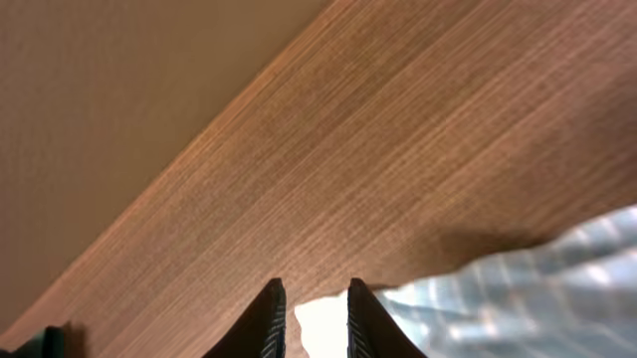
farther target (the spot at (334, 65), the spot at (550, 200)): The spot at (334, 65).
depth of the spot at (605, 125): 13.3 centimetres.
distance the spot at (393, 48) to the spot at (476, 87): 5.9 centimetres.
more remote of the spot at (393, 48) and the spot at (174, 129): The spot at (174, 129).
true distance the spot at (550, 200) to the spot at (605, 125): 3.8 centimetres.
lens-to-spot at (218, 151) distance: 25.3 centimetres.
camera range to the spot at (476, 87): 16.6 centimetres.
